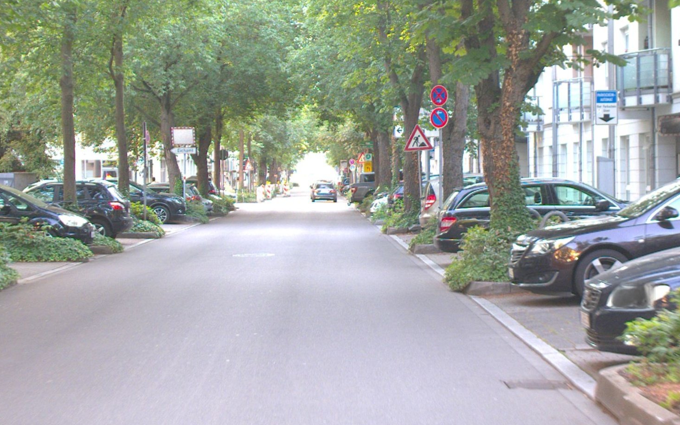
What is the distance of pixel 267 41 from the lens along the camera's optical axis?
6156 cm

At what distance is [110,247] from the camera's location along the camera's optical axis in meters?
35.0

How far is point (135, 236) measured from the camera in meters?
36.3

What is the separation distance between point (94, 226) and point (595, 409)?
22.6 m

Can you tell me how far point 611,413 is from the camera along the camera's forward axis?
10614mm

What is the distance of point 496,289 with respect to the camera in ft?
67.2

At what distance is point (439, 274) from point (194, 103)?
38.1 meters

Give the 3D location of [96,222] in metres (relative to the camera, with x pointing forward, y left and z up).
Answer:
(32.95, 5.05, -0.19)

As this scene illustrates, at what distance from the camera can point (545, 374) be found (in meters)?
12.7

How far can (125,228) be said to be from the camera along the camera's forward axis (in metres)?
40.3

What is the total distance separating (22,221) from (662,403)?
23.5 metres

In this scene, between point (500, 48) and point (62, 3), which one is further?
point (62, 3)

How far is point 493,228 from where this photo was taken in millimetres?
21777

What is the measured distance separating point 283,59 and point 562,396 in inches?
2225

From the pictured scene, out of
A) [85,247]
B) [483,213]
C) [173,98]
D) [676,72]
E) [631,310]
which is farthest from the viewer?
[173,98]

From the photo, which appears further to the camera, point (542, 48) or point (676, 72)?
point (676, 72)

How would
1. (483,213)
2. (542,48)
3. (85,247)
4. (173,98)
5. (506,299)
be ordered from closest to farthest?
(506,299), (542,48), (483,213), (85,247), (173,98)

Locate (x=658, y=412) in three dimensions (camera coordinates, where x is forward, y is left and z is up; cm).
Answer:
(919, -184, -115)

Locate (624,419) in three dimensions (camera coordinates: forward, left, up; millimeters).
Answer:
(10348, -1848, -1337)

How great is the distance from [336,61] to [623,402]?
159 feet

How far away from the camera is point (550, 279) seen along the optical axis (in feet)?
59.7

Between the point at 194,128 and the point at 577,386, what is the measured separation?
50186 mm

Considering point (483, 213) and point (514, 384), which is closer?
point (514, 384)
